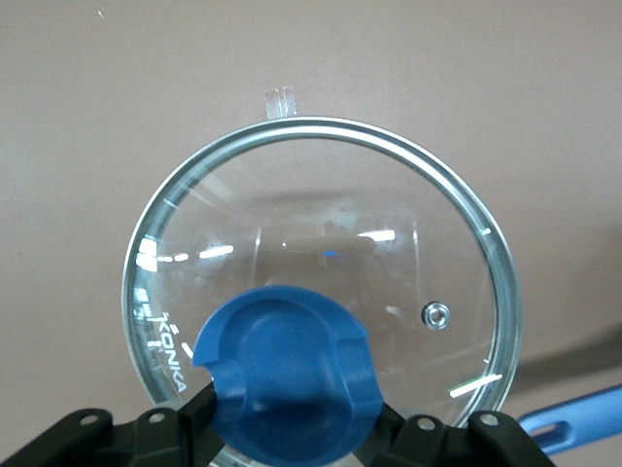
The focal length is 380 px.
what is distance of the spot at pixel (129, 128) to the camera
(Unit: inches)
12.0 in.

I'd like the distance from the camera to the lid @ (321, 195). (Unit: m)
0.318 m.

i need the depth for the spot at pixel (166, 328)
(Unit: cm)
30.8 cm.

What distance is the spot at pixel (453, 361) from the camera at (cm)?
32.6 cm.

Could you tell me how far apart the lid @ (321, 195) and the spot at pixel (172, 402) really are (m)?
0.222 m.

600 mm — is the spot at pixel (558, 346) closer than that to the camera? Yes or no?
Yes.

